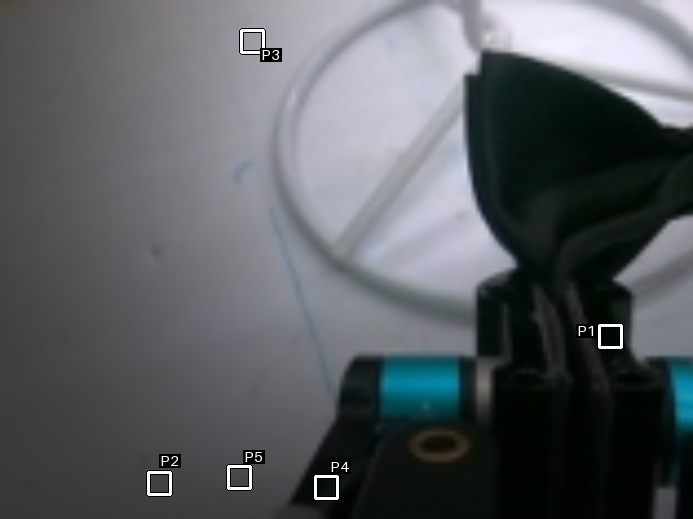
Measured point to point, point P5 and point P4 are 9.7 centimeters apart.
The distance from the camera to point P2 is 17.0 centimeters.
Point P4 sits 7.6 centimeters from the camera.
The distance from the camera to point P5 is 16.7 centimeters.
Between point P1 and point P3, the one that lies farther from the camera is point P3.
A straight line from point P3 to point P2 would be 15.2 centimeters long.
